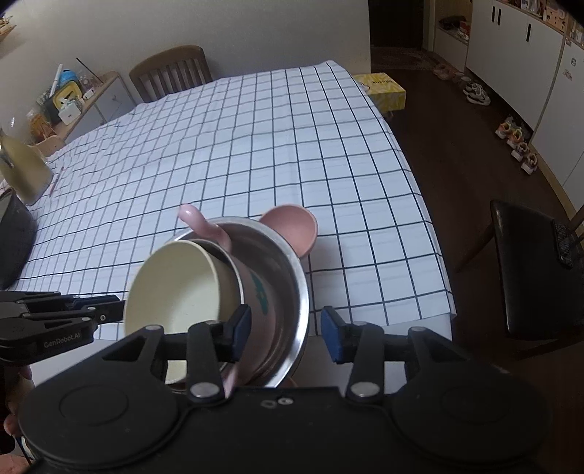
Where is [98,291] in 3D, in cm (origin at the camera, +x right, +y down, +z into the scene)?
(-29.0, 6.7, 34.4)

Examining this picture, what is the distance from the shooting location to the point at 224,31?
0.918 m

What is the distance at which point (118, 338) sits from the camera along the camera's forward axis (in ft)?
0.977

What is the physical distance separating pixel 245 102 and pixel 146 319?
51.0cm

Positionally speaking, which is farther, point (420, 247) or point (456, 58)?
point (456, 58)

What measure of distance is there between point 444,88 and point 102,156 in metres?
2.387

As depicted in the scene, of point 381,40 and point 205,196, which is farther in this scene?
point 381,40

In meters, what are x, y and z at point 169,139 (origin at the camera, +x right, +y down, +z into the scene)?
(-0.250, -0.232, 0.509)

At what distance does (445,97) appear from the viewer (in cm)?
161.4

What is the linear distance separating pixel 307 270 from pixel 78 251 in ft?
1.380

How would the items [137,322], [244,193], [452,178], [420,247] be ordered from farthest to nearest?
[452,178] > [244,193] > [420,247] > [137,322]

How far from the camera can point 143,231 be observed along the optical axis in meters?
0.385

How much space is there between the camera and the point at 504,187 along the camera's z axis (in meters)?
1.129

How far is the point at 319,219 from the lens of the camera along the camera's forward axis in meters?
0.340

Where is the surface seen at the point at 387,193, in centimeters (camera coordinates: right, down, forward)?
(13.6, -7.4, 34.3)

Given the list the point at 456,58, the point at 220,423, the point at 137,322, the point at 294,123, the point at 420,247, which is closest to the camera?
the point at 220,423

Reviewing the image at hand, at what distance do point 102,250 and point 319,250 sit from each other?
358mm

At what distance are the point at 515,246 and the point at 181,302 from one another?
79.4 centimetres

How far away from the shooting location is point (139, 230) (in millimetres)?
388

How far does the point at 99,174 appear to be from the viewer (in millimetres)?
510

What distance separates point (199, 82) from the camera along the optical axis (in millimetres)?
1080

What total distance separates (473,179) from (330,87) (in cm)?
113.7

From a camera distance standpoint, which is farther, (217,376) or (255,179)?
(255,179)
